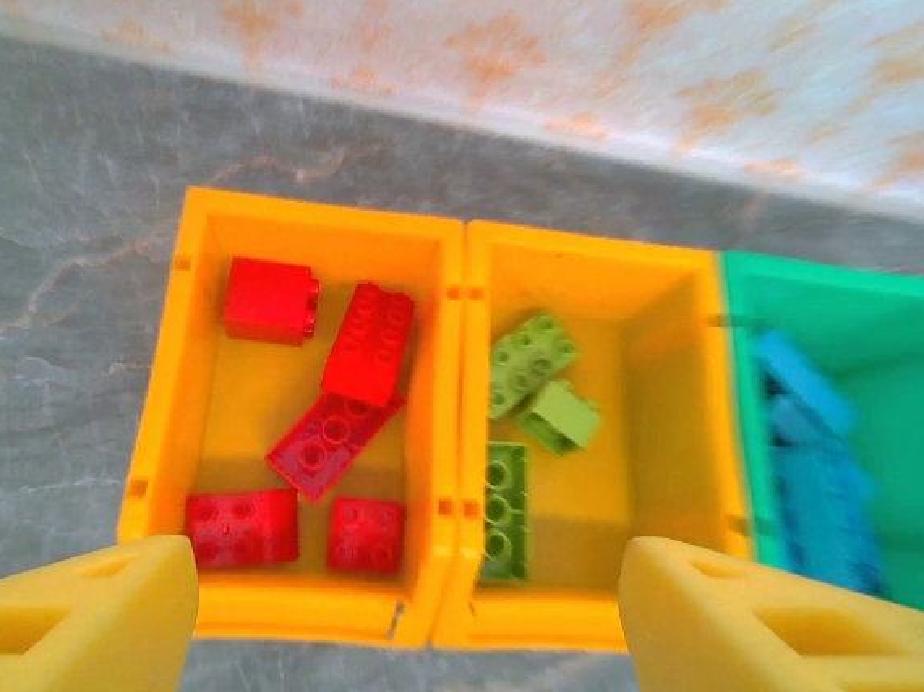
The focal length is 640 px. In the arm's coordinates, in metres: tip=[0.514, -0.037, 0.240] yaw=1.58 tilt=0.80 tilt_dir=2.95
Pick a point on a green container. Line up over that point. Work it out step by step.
Green container: at (855, 321)
Going straight down, the gripper lands at: (323, 554)
Offset right in the image: about 0.270 m
Offset up in the image: about 0.112 m
Image right, in the arm's axes = (cos(yaw), sin(yaw)) = (cos(1.58), sin(1.58)) = (-0.009, 1.000)
Image up, in the arm's axes = (-sin(yaw), cos(yaw)) = (-1.000, -0.009)
Move = offset right * image right + offset up * image up = 0.270 * (-0.009, 1.000) + 0.112 * (-1.000, -0.009) = (-0.114, 0.269) m
New position = tip + move = (0.514, -0.037) + (-0.114, 0.269) = (0.400, 0.232) m
Length of the move = sqrt((-0.114)^2 + 0.269^2) = 0.292 m
Already lined up (within 0.02 m)? 0.292 >= 0.02, so no
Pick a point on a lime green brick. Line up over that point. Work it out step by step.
Lime green brick: at (506, 548)
Going straight down, the gripper lands at: (323, 554)
Offset right in the image: about 0.083 m
Offset up in the image: about 0.001 m
Image right, in the arm's axes = (cos(yaw), sin(yaw)) = (cos(1.58), sin(1.58)) = (-0.009, 1.000)
Image up, in the arm's axes = (-sin(yaw), cos(yaw)) = (-1.000, -0.009)
Move = offset right * image right + offset up * image up = 0.083 * (-0.009, 1.000) + 0.001 * (-1.000, -0.009) = (-0.002, 0.083) m
New position = tip + move = (0.514, -0.037) + (-0.002, 0.083) = (0.512, 0.046) m
Length of the move = sqrt((-0.002)^2 + 0.083^2) = 0.083 m
Already lined up (within 0.02 m)? 0.083 >= 0.02, so no
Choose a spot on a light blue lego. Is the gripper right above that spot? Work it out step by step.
Light blue lego: at (780, 357)
Going straight down, the gripper lands at: (323, 554)
Offset right in the image: about 0.236 m
Offset up in the image: about 0.095 m
Image right, in the arm's axes = (cos(yaw), sin(yaw)) = (cos(1.58), sin(1.58)) = (-0.009, 1.000)
Image up, in the arm's axes = (-sin(yaw), cos(yaw)) = (-1.000, -0.009)
Move = offset right * image right + offset up * image up = 0.236 * (-0.009, 1.000) + 0.095 * (-1.000, -0.009) = (-0.097, 0.235) m
New position = tip + move = (0.514, -0.037) + (-0.097, 0.235) = (0.417, 0.198) m
Length of the move = sqrt((-0.097)^2 + 0.235^2) = 0.254 m
Lined up (within 0.02 m)? 0.254 >= 0.02, so no
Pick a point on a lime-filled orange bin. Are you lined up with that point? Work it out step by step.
Lime-filled orange bin: at (639, 311)
Going straight down, the gripper lands at: (323, 554)
Offset right in the image: about 0.163 m
Offset up in the image: about 0.121 m
Image right, in the arm's axes = (cos(yaw), sin(yaw)) = (cos(1.58), sin(1.58)) = (-0.009, 1.000)
Image up, in the arm's axes = (-sin(yaw), cos(yaw)) = (-1.000, -0.009)
Move = offset right * image right + offset up * image up = 0.163 * (-0.009, 1.000) + 0.121 * (-1.000, -0.009) = (-0.122, 0.162) m
New position = tip + move = (0.514, -0.037) + (-0.122, 0.162) = (0.392, 0.125) m
Length of the move = sqrt((-0.122)^2 + 0.162^2) = 0.203 m
Lined up (within 0.02 m)? 0.203 >= 0.02, so no
